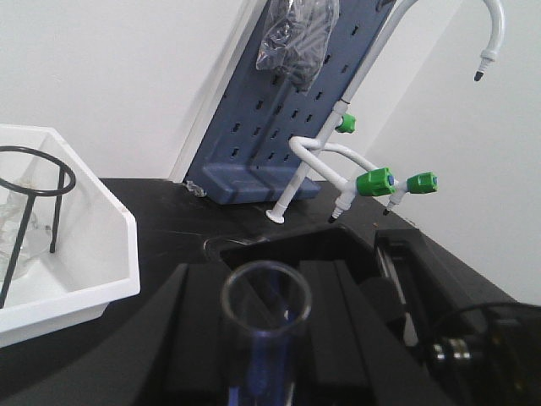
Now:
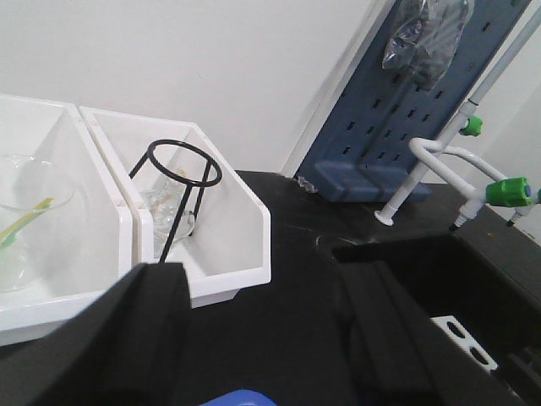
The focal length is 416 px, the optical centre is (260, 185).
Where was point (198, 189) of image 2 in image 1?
[50, 199]
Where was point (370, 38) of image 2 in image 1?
[244, 40]
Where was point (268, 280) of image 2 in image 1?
[137, 291]
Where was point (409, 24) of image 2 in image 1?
[278, 25]
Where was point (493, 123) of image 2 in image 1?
[373, 121]
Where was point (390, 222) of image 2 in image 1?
[282, 220]
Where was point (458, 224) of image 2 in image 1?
[335, 216]
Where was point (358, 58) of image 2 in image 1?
[235, 60]
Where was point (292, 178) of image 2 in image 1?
[180, 182]
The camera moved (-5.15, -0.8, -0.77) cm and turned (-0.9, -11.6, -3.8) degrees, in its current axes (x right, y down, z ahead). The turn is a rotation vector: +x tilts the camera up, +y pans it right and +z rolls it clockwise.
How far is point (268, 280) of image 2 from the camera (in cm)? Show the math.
In image 1: (137, 291)
Lens distortion: small
Corrected for the turn = (137, 291) rotated by (0.9, 11.6, 3.8) degrees = (219, 275)
Shift in x = 219 - 268 = -49 px
Pixels from centre = 219 - 260 = -41 px
Depth = (focal length * move right - pixels from centre * move ahead) / shift = (416 * (-5.15) - (-41) * (-0.77)) / (-49) = (-2142.4 - 31.57) / (-49) = -2173.97 / (-49) = 44.4 cm
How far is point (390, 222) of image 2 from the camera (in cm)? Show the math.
In image 1: (282, 220)
Lens distortion: small
Corrected for the turn = (282, 220) rotated by (0.9, 11.6, 3.8) degrees = (366, 219)
Shift in x = 366 - 390 = -24 px
Pixels from centre = 366 - 260 = 106 px
Depth = (focal length * move right - pixels from centre * move ahead) / shift = (416 * (-5.15) - 106 * (-0.77)) / (-24) = (-2142.4 - (-81.62)) / (-24) = -2060.78 / (-24) = 85.9 cm
